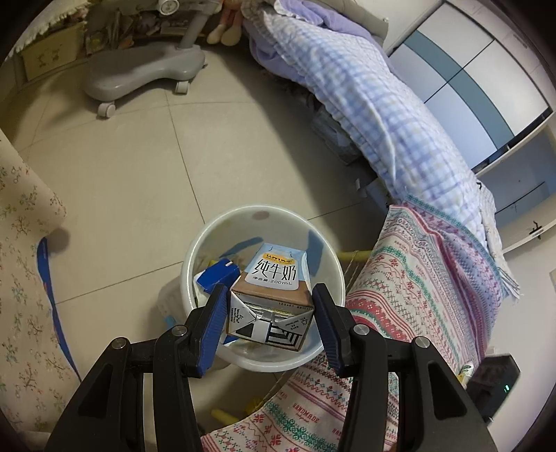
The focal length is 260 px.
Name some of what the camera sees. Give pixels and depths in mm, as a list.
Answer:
- checked quilt (365, 104): 536 mm
- white waste bin (264, 209): 270 mm
- dark-blue carton (221, 275): 279 mm

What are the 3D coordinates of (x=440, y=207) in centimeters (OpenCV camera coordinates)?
(45.2, -7.5, 45.2)

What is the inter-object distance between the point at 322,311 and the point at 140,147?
723 millimetres

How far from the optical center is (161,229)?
51.2 centimetres

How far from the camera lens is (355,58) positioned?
55.3 centimetres

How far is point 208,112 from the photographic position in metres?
0.74

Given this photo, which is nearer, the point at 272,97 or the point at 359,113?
the point at 359,113

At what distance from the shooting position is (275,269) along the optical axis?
128 millimetres

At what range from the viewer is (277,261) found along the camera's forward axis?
0.462 ft

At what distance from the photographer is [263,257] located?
14.5 centimetres

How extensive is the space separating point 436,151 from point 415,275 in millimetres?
399

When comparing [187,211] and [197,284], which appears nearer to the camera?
[197,284]

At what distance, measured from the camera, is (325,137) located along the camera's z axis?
93.1 cm

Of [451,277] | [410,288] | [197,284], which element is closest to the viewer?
[197,284]

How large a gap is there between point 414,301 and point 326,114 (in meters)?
0.83

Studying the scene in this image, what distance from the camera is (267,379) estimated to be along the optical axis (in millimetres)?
476

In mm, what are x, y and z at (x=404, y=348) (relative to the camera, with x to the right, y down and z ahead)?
(48, 40, 60)

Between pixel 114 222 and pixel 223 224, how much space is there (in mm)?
411
